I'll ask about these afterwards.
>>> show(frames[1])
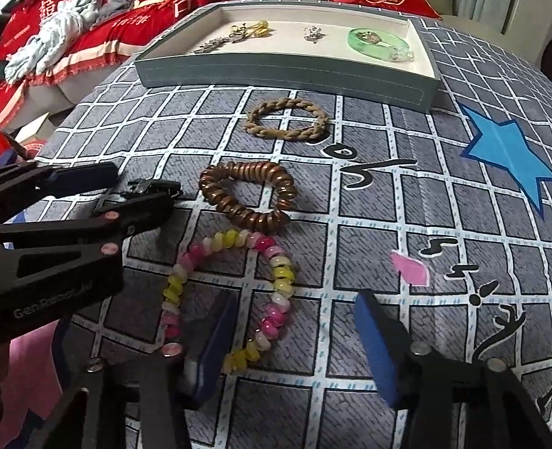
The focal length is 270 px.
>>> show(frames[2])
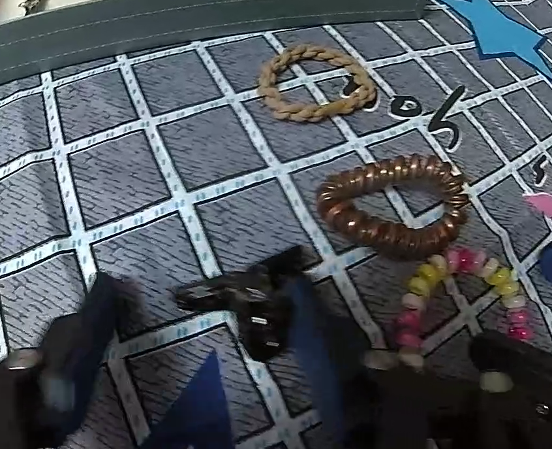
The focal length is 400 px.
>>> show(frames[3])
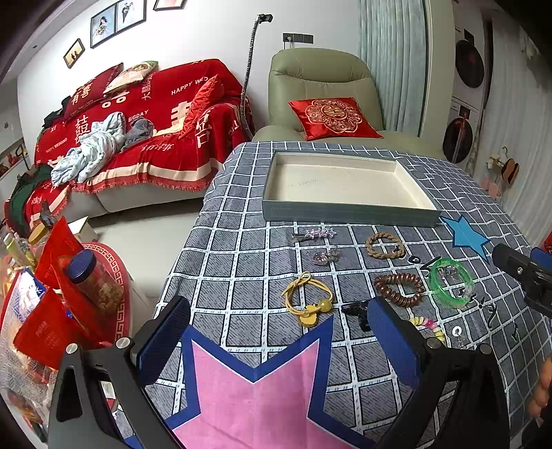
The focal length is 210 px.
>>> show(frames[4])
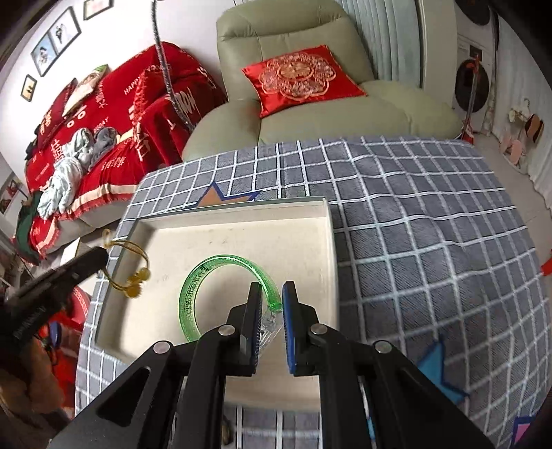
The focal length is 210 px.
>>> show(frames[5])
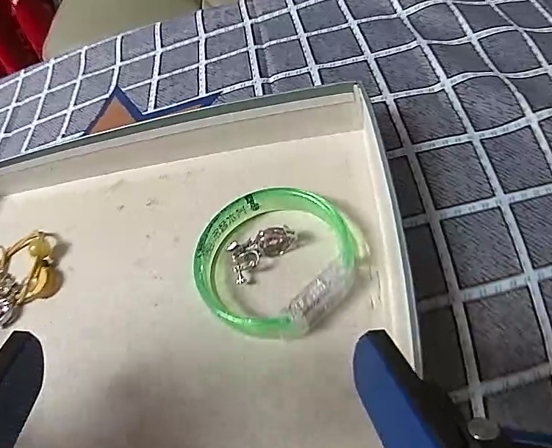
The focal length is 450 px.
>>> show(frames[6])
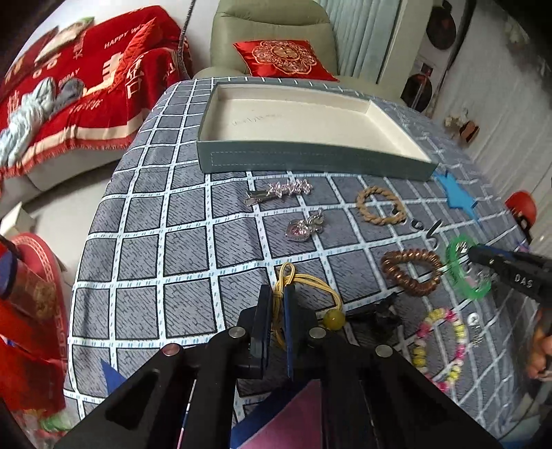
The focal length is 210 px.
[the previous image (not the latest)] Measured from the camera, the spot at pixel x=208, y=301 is 20.3 cm away.
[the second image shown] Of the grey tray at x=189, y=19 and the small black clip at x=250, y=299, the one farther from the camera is the grey tray.
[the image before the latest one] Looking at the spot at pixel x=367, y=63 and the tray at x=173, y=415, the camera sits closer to the tray at x=173, y=415.
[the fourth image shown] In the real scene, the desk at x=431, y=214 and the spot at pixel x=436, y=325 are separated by 14.0 cm, point to point.
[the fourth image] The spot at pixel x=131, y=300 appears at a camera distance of 24.5 cm.
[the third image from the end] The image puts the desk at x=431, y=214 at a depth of 21.4 cm.
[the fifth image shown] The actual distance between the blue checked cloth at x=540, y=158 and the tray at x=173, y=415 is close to 22.5 cm.
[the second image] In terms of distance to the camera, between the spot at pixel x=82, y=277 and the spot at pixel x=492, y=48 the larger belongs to the spot at pixel x=492, y=48.
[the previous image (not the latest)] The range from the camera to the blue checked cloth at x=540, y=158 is 21.4 cm.
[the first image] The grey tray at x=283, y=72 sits 20.3 cm from the camera.
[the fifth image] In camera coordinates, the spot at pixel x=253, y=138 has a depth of 25.3 cm.
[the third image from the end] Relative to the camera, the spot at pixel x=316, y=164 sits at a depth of 30.9 cm.
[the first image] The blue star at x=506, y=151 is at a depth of 17.2 cm.
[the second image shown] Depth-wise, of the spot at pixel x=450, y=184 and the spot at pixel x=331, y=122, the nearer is the spot at pixel x=450, y=184.
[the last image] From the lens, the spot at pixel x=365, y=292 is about 13.9 cm away.
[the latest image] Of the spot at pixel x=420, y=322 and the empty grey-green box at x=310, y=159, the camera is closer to the spot at pixel x=420, y=322.
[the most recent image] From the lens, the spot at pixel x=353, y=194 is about 19.6 cm away.
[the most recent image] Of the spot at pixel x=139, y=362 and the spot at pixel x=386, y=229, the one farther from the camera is the spot at pixel x=386, y=229.
